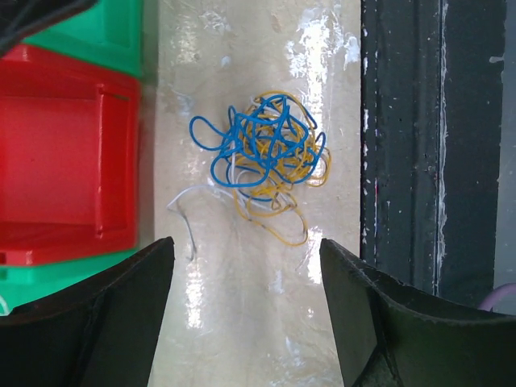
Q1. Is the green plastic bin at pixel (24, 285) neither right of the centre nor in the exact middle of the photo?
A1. yes

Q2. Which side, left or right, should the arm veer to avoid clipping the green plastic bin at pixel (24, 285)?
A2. right

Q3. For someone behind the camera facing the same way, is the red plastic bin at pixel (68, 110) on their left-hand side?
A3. yes

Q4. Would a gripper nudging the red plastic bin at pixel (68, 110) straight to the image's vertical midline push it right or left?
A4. right

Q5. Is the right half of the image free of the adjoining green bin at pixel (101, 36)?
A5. yes

